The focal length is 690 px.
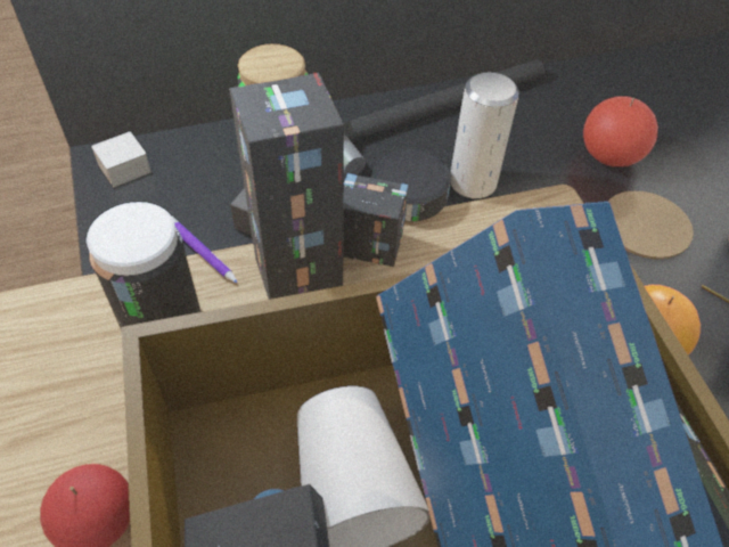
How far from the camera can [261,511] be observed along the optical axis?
44.8 cm

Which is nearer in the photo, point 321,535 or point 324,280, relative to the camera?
point 321,535

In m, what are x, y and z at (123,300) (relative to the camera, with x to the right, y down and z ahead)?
(-0.198, 0.022, 0.575)

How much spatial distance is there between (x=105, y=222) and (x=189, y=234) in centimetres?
15.1

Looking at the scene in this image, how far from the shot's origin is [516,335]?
34.7 cm

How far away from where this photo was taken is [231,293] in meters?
0.682

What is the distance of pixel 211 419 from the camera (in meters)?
0.594

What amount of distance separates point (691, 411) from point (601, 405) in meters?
0.218

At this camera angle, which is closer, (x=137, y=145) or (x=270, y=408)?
(x=270, y=408)

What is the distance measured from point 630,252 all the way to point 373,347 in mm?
316

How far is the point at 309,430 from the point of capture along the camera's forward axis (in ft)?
1.693

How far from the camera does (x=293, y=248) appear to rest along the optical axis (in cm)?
61.2

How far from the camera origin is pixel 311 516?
17.21 inches

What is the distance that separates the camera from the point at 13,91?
2066 mm

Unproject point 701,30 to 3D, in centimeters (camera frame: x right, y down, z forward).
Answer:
(52.4, -37.9, 107.0)

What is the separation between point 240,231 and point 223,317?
22.9cm
